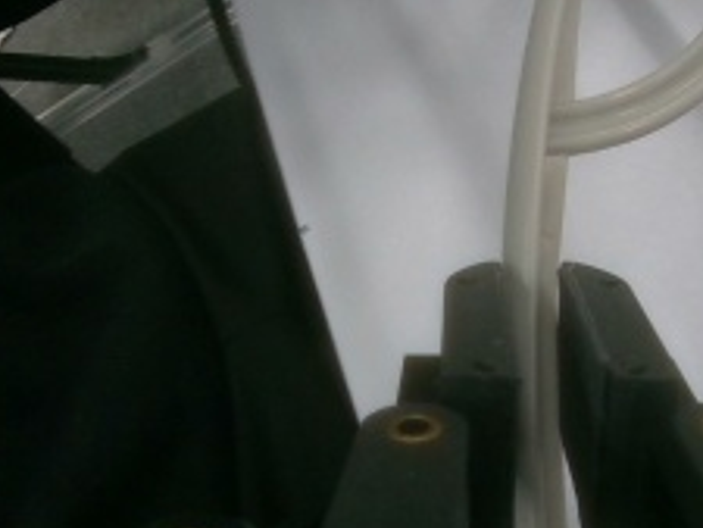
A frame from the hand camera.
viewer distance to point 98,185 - 39 cm
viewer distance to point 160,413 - 29 cm
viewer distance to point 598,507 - 8 cm
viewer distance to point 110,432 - 29 cm
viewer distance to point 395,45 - 25 cm
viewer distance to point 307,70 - 27 cm
